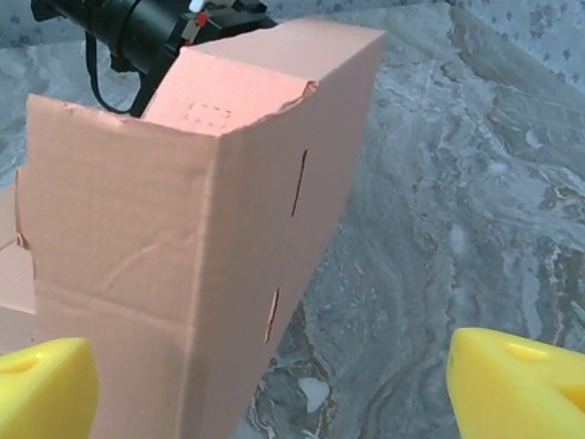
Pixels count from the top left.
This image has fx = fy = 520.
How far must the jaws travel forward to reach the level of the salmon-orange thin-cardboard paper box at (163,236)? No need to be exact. approximately 2 cm
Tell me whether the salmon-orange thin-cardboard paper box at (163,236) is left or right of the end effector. left
